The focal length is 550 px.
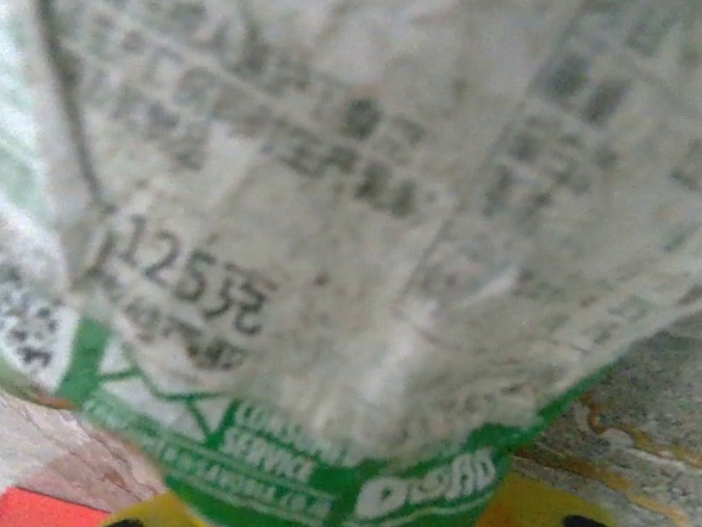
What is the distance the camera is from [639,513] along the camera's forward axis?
7.6 centimetres

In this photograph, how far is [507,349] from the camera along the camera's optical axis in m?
0.047

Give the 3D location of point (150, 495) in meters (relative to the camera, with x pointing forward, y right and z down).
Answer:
(0.155, -0.057, 0.066)

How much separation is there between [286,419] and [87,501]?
170 mm

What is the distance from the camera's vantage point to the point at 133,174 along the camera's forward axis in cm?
4.2

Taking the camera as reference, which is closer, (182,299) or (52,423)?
(182,299)

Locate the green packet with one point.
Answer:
(318, 196)

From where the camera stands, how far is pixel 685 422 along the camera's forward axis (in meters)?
0.069

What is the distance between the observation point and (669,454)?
0.071m

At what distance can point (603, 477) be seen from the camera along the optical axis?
7.8 centimetres

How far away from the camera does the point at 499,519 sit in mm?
64

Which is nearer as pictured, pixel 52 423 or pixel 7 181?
pixel 7 181

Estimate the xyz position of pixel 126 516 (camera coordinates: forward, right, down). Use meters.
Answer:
(0.066, -0.027, 0.030)

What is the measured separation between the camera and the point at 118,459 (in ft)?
0.519

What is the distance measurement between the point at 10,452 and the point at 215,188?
219 millimetres
